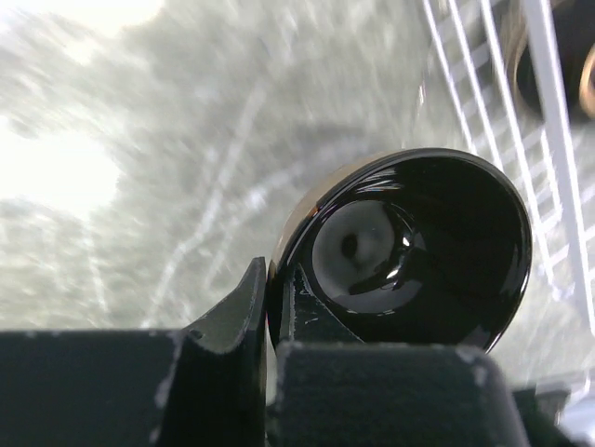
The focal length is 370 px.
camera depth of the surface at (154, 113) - 8.6 in
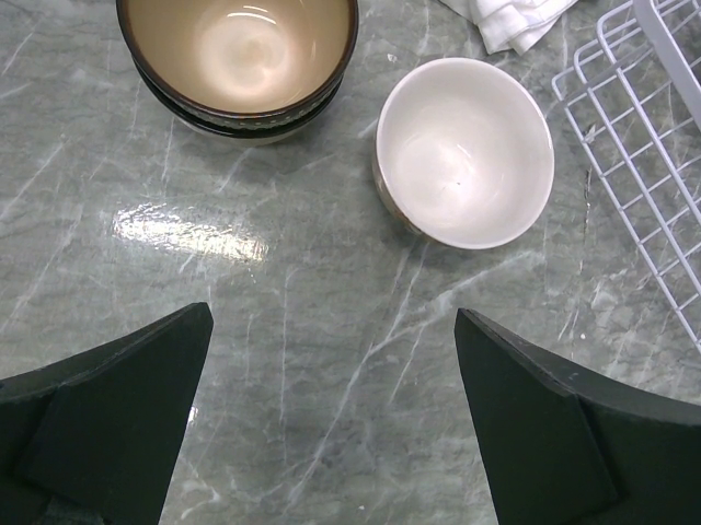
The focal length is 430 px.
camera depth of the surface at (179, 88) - 8.4 in
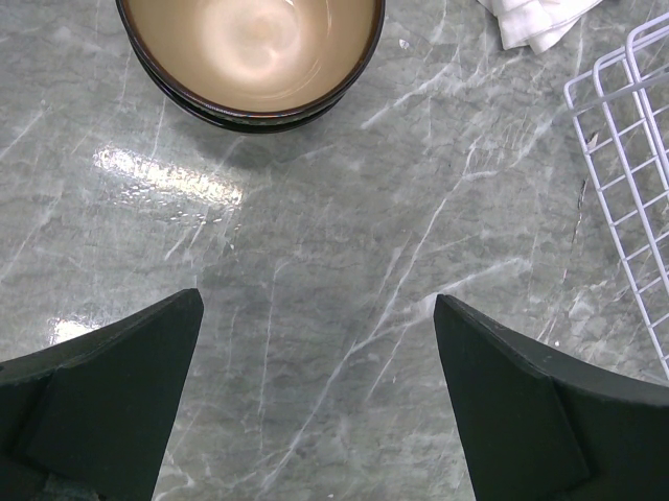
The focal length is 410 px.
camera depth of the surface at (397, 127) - 11.0 in
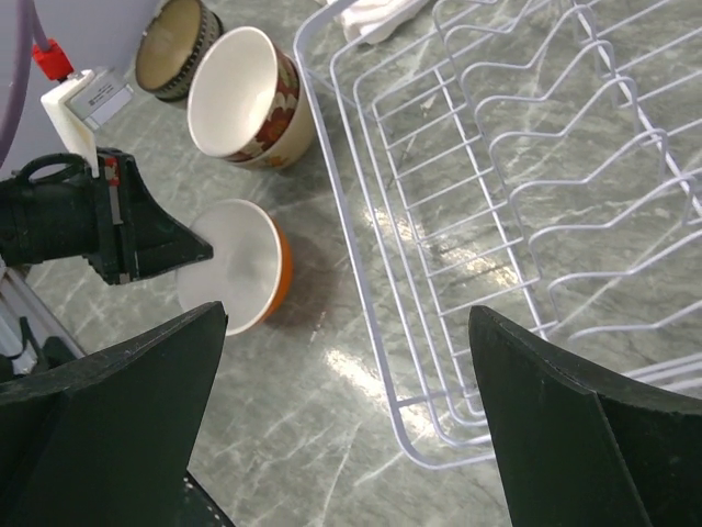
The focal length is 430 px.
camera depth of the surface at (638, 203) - 11.4 in
